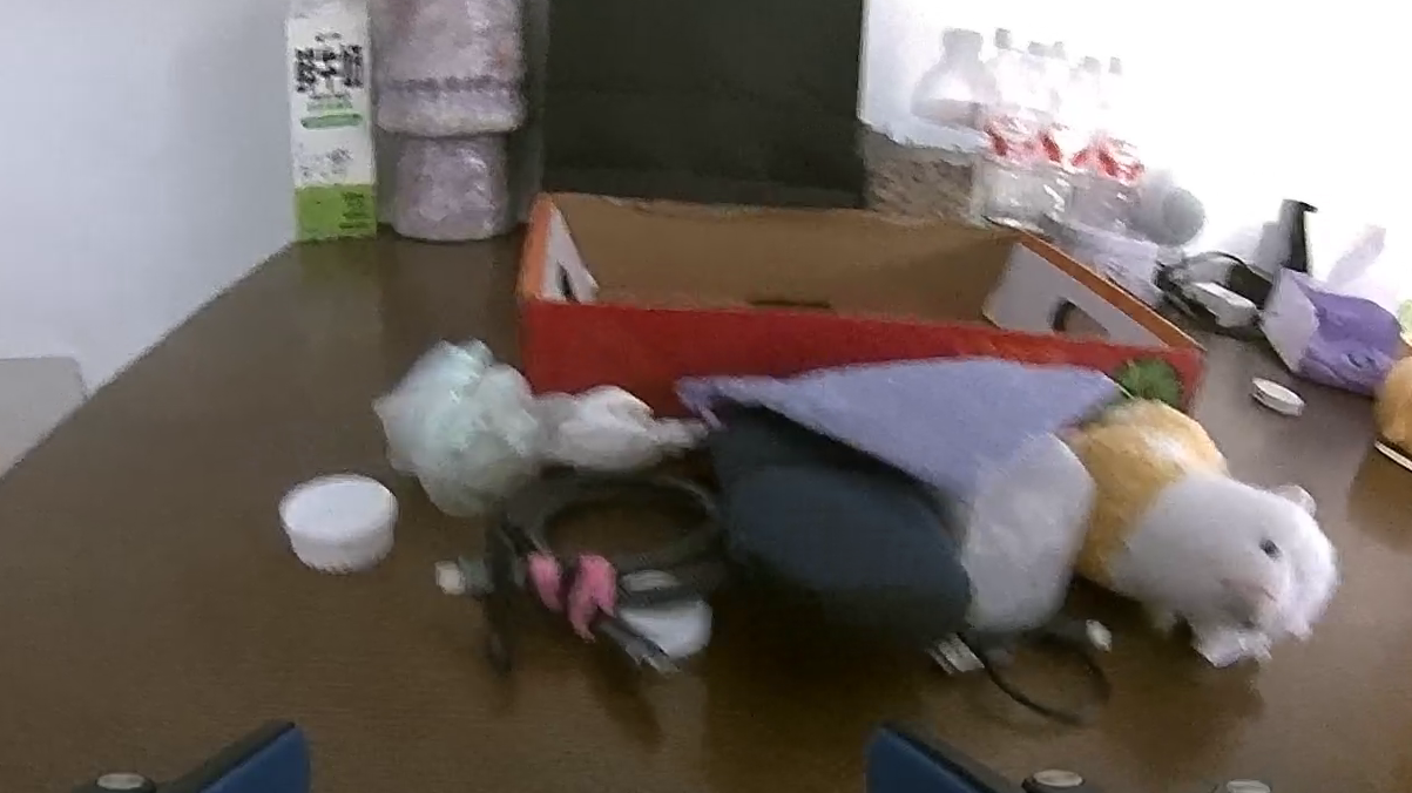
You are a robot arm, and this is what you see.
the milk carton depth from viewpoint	67.3 centimeters.
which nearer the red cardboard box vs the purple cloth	The purple cloth.
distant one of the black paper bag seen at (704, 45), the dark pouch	The black paper bag.
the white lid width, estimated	4.2 centimeters.
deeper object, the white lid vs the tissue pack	The tissue pack.
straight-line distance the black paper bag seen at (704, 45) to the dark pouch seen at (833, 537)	53.0 centimeters.
